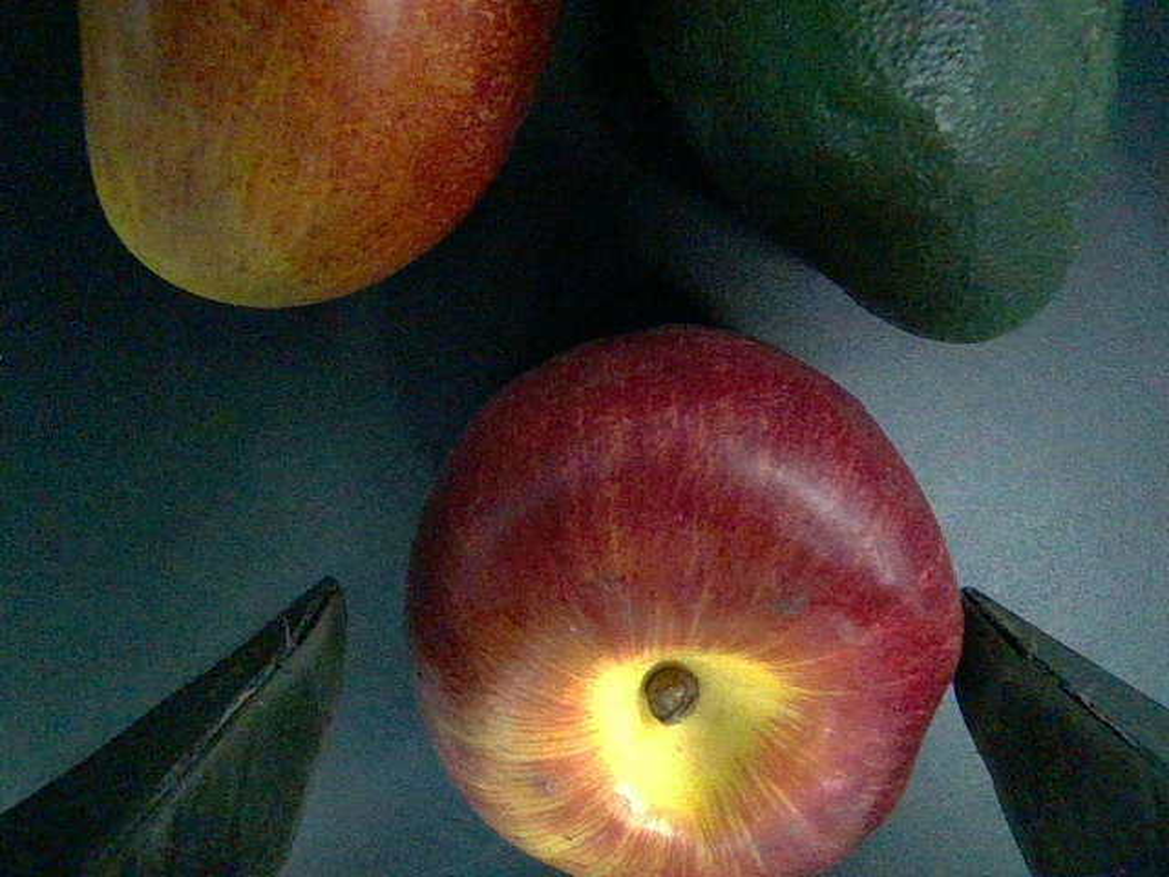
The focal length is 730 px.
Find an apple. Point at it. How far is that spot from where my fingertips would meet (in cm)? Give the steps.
Where the fingertips would meet: pixel (642, 610), depth ≈ 10.0 cm
Apple: pixel (685, 592), depth ≈ 7.9 cm
Ahead = object depth − fingertip depth = 7.9 − 10.0 = -2.1 cm
Right of the fingertips ≈ 0.3 cm
Down from the fingertips ≈ -0.7 cm
Distance = √(ahead² + right² + down²) = √((-2.1)² + 0.3² + (-0.7)²) = 2.2 cm
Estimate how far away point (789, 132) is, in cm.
8.7
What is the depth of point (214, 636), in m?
0.158
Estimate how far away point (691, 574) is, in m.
0.078
